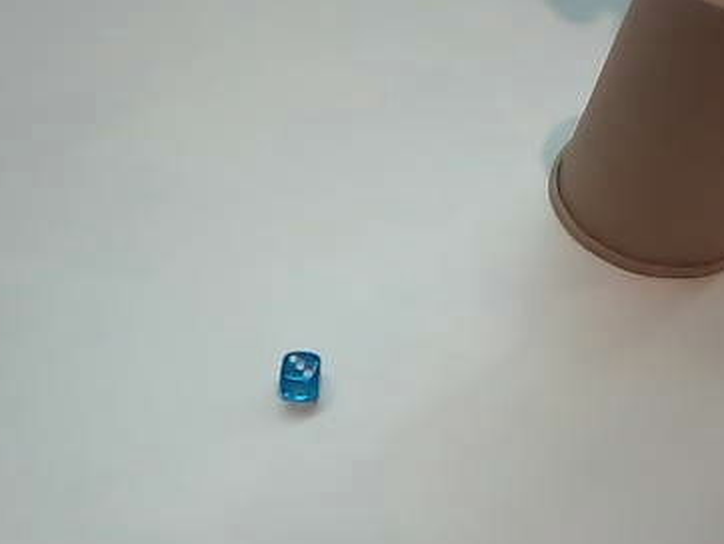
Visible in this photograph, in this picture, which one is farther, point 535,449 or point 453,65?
point 453,65

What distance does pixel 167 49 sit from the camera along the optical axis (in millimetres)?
367

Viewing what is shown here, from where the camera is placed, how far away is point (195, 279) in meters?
0.297

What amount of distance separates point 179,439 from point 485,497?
9.0 cm

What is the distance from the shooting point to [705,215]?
11.27 inches

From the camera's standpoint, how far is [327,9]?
38.5 centimetres

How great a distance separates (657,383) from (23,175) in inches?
8.90

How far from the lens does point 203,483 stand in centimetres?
25.4

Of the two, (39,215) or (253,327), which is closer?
(253,327)

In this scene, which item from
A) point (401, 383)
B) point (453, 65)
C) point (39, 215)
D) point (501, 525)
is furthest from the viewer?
point (453, 65)

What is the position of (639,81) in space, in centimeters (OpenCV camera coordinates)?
(8.0, -5.5, 27.0)

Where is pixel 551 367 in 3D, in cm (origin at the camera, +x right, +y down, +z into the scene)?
(5.8, 2.9, 28.1)

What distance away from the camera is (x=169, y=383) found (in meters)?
0.273

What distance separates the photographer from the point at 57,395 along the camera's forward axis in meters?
0.270

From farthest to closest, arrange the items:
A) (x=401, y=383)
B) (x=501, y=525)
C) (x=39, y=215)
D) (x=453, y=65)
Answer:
(x=453, y=65) > (x=39, y=215) > (x=401, y=383) > (x=501, y=525)

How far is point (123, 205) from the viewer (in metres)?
0.316

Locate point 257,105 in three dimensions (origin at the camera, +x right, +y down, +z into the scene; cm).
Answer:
(-4.0, -6.4, 34.8)

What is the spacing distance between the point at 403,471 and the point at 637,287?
0.103 metres

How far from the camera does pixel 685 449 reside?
0.869 ft

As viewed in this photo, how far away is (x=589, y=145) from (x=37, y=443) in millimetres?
196

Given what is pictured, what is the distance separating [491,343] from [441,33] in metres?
0.151

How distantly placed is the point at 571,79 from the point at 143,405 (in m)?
0.209

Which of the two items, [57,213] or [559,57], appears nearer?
[57,213]
